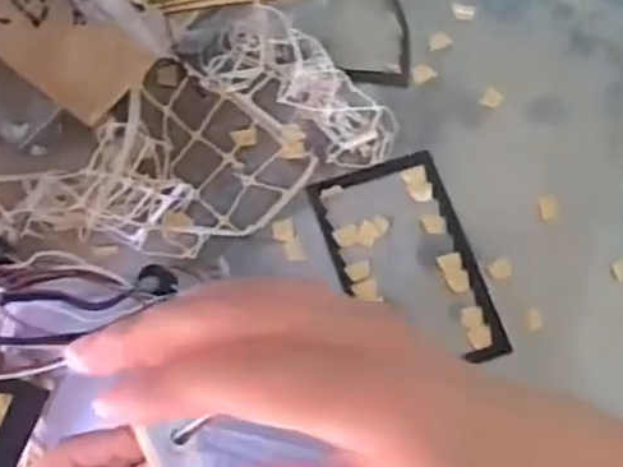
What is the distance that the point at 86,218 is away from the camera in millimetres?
1128

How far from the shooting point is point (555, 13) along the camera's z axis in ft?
4.44

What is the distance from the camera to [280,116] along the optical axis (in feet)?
4.04

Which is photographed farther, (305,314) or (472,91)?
(472,91)

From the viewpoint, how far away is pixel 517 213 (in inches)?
48.22

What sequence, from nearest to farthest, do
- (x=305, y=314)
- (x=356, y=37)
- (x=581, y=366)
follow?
1. (x=305, y=314)
2. (x=581, y=366)
3. (x=356, y=37)

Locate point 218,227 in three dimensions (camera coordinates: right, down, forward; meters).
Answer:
(-0.143, -0.009, 1.203)

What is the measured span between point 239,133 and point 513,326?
1.689 ft

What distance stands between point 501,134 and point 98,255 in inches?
25.82

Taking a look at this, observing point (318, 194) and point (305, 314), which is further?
point (318, 194)

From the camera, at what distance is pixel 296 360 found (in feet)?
0.73

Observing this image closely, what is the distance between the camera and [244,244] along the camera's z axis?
1188mm

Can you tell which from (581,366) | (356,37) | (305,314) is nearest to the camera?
(305,314)

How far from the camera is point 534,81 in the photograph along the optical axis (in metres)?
1.25

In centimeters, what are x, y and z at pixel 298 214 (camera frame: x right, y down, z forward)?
(-2.1, -2.9, 120.7)

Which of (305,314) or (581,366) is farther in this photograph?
(581,366)

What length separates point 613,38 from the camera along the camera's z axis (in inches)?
52.98

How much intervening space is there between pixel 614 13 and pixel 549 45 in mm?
119

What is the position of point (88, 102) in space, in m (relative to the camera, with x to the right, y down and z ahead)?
(-0.328, -0.193, 1.143)

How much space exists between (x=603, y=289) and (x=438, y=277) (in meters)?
0.25

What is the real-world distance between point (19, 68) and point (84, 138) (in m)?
0.15

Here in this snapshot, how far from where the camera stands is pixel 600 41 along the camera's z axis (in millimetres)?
1350

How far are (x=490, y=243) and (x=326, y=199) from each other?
0.26 m
